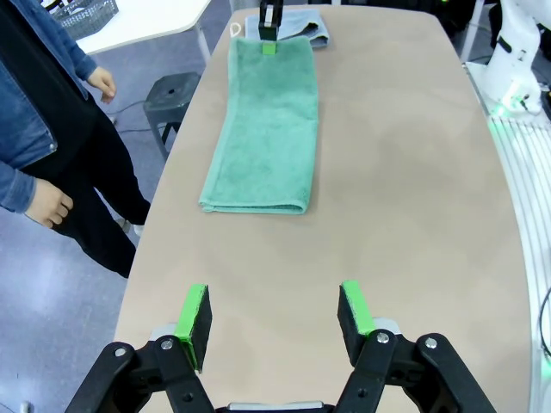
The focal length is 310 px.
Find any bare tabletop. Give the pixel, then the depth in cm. (412,198), 43.6cm
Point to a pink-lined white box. Pink-lined white box not found.
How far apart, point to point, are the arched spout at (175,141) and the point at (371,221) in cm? Not in this picture.
